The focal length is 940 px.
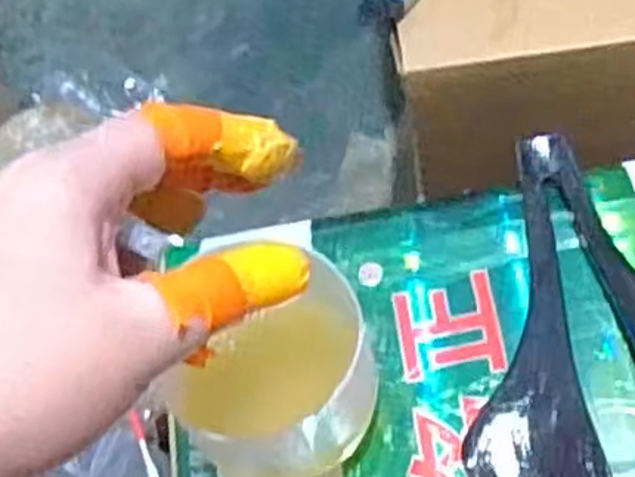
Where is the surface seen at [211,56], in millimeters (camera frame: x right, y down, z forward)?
(-92, -163, 912)

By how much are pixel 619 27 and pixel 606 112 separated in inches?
2.24

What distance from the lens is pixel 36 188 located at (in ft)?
0.868

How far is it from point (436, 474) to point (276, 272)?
0.200 metres

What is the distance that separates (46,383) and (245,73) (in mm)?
681

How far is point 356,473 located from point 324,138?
0.436 meters

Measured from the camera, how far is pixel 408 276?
1.613ft

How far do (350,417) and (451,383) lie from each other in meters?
0.056

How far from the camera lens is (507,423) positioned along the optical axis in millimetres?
431

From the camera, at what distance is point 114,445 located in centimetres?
65.2

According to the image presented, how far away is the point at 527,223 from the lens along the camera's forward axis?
0.485 metres

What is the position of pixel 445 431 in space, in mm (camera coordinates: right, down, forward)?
(61, 94, 447)

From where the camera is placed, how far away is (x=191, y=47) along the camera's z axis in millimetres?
921

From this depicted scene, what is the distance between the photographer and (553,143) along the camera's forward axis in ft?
1.613

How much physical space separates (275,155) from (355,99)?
549 millimetres

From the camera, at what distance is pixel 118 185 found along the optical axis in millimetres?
273

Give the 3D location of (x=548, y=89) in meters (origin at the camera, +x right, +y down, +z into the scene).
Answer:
(0.142, -0.092, 0.577)

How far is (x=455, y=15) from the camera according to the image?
562 millimetres
